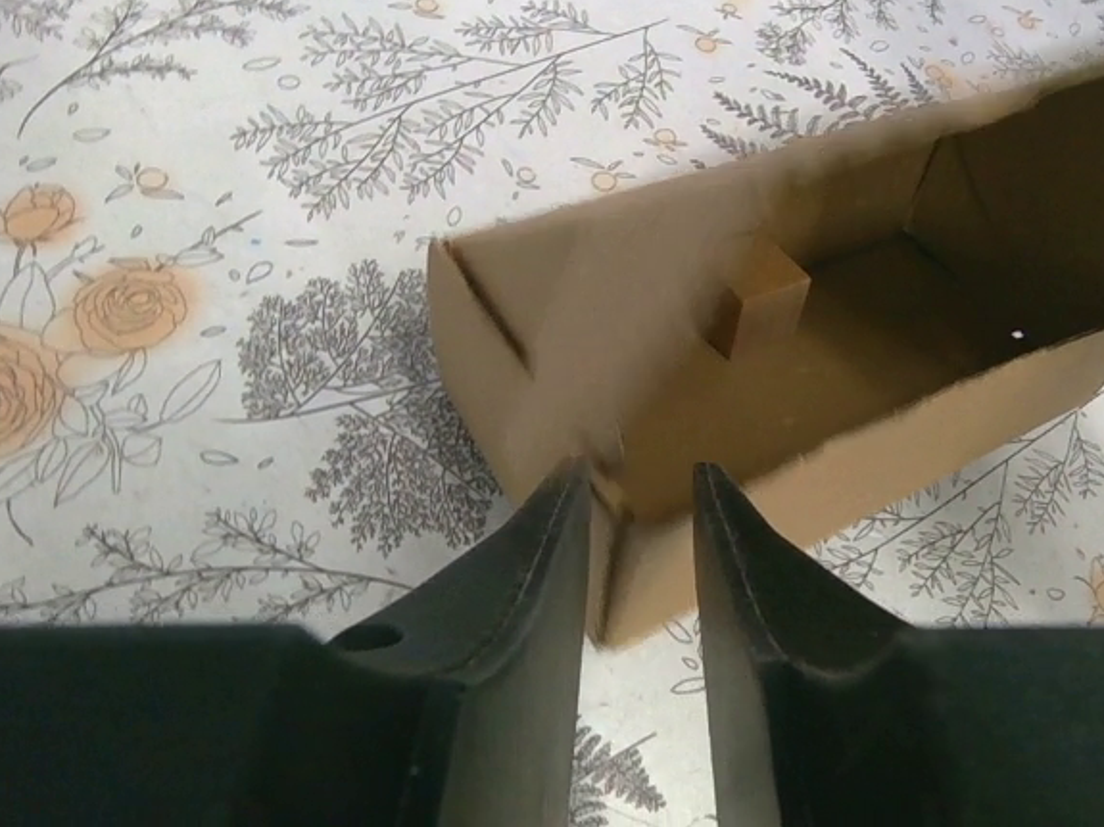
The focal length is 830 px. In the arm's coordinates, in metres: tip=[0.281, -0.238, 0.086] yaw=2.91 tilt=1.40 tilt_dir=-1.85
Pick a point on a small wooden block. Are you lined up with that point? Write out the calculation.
Small wooden block: pixel (765, 296)
Where the gripper would land if it went straight down: (571, 596)
Offset right in the image: about 0.045 m
Offset up in the image: about 0.078 m
Image right, in the arm's axes = (cos(yaw), sin(yaw)) = (cos(2.91), sin(2.91)) = (-0.973, 0.230)
Image up, in the arm's axes = (-sin(yaw), cos(yaw)) = (-0.230, -0.973)
Move = offset right * image right + offset up * image up = 0.045 * (-0.973, 0.230) + 0.078 * (-0.230, -0.973) = (-0.062, -0.066) m
Target = tip + move = (0.281, -0.238) + (-0.062, -0.066) = (0.219, -0.304) m
Distance to move = sqrt((-0.062)^2 + (-0.066)^2) = 0.091 m
Lined up (within 0.02 m)? 0.091 >= 0.02, so no
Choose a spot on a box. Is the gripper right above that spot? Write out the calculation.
Box: pixel (968, 215)
Where the gripper would land if it went straight down: (571, 596)
Offset right in the image: about 0.118 m
Offset up in the image: about 0.121 m
Image right, in the arm's axes = (cos(yaw), sin(yaw)) = (cos(2.91), sin(2.91)) = (-0.973, 0.230)
Image up, in the arm's axes = (-sin(yaw), cos(yaw)) = (-0.230, -0.973)
Move = offset right * image right + offset up * image up = 0.118 * (-0.973, 0.230) + 0.121 * (-0.230, -0.973) = (-0.143, -0.091) m
Target = tip + move = (0.281, -0.238) + (-0.143, -0.091) = (0.138, -0.329) m
Distance to move = sqrt((-0.143)^2 + (-0.091)^2) = 0.169 m
Lined up (within 0.02 m)? 0.169 >= 0.02, so no
